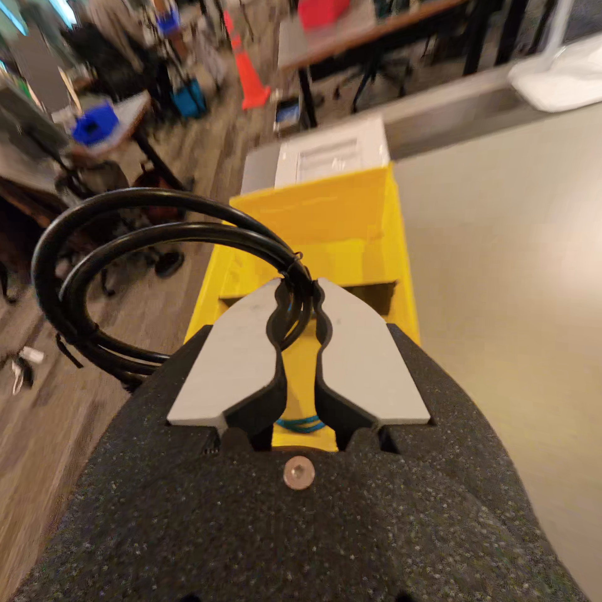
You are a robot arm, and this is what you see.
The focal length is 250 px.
the orange cone located at (249,78) depth estimate: 9 feet.
sensor-to-point (211,104) distance: 11 feet.
the yellow plastic bin located at (312,221) to point (211,104) dist: 13 feet.
viewer distance to the wood-grain floor located at (49,456): 5 feet.
distance camera to point (70,248): 8 feet.
camera-to-point (520,10) distance: 4 feet.
